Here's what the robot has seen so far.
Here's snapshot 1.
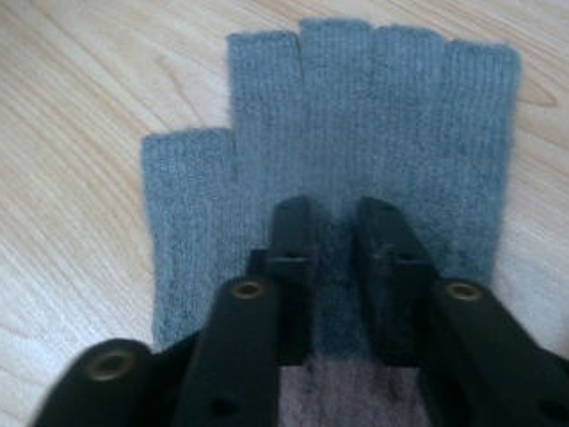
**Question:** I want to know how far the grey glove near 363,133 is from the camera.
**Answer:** Roughly 0.10 m.

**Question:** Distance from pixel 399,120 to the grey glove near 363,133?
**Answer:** Roughly 0.01 m in a straight line.

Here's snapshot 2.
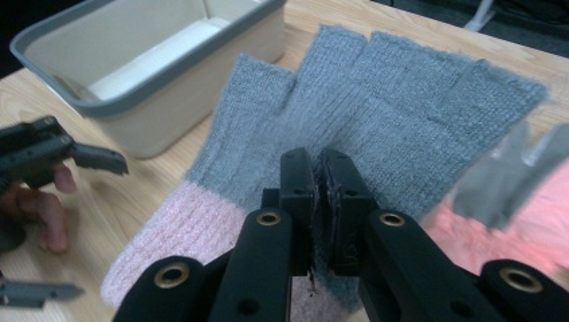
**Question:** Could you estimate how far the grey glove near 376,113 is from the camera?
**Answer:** Close to 0.12 m.

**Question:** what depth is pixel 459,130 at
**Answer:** 0.10 m or so.

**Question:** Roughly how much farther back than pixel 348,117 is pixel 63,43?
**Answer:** Approximately 0.22 m.

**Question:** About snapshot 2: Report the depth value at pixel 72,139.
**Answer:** Somewhere near 0.22 m.

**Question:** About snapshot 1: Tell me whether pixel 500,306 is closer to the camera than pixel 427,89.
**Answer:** Yes

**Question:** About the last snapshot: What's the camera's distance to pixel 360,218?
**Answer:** Maybe 0.08 m.

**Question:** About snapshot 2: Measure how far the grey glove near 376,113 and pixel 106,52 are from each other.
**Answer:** Around 0.40 m.

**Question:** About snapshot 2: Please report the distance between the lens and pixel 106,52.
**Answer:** 0.38 m from the camera.

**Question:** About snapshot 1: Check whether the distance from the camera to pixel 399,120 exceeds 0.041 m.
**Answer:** Yes

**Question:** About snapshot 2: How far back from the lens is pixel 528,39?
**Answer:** Maybe 1.29 m.

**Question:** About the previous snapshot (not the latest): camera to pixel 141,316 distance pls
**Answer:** 0.11 m.

